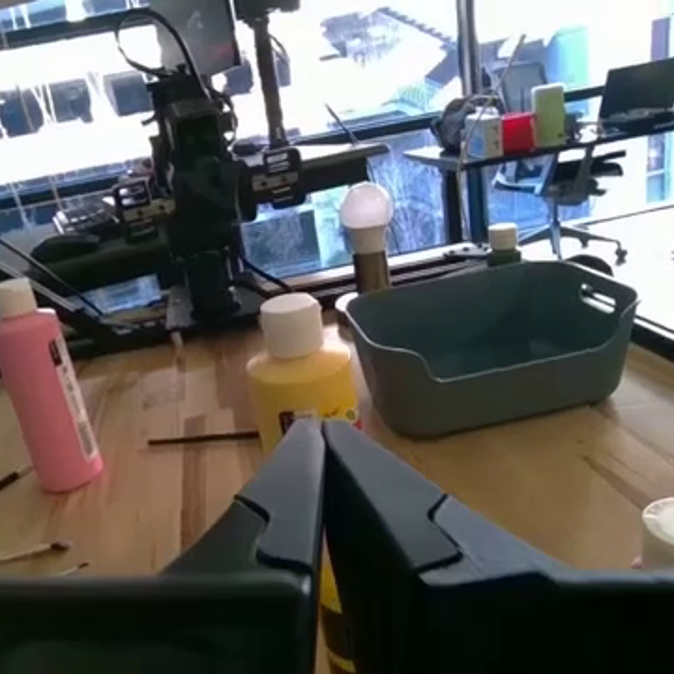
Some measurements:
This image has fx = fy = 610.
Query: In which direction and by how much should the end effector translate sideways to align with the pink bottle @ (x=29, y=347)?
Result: left by 18.4 cm
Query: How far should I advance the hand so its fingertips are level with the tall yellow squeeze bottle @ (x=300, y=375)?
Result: 14.9 cm
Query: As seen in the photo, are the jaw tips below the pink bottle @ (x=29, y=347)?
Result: yes
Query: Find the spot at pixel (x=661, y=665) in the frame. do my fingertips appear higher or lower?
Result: higher
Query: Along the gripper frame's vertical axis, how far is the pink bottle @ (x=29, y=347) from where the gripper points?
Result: down by 10.3 cm
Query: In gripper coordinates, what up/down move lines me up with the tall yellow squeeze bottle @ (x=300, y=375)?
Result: down by 5.5 cm
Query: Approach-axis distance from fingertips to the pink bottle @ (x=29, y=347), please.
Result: 30.3 cm
